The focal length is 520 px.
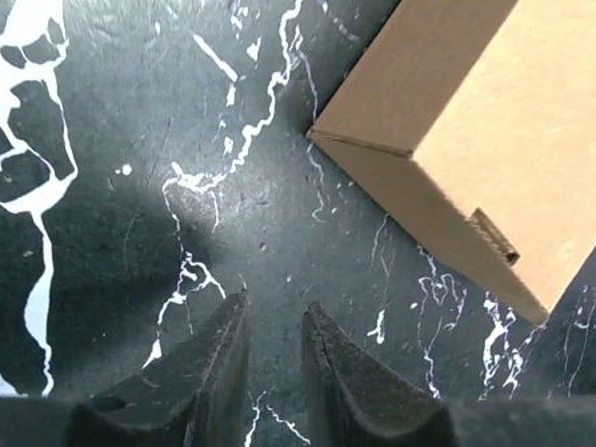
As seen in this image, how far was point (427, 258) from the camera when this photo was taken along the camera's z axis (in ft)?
0.730

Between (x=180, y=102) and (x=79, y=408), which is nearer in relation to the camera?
(x=79, y=408)

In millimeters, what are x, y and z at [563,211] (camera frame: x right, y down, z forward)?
(86, -4, 171)

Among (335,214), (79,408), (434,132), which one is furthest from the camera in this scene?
(335,214)

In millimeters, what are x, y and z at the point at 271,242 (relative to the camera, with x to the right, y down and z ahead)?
(-9, 7, 180)

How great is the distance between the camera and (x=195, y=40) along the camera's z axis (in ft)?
0.484

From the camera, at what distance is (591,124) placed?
166mm

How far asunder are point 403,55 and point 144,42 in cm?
7.5

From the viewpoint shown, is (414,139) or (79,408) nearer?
(79,408)

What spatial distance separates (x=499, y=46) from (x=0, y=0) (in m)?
0.123

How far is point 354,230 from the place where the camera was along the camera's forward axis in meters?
0.197

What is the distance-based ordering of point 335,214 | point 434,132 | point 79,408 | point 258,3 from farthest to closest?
point 335,214
point 258,3
point 434,132
point 79,408

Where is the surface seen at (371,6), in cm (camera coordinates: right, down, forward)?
(2.4, -7.1, 17.4)

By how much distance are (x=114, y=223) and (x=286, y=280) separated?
65 mm

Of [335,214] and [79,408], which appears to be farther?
[335,214]

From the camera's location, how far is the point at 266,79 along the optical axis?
0.531ft

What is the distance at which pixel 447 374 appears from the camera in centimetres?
25.4

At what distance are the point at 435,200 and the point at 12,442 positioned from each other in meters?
0.136

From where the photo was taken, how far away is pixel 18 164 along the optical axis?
13.3 cm

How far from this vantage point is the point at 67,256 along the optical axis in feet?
0.476

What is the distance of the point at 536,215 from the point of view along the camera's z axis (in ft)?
0.539

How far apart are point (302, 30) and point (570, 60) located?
78 mm
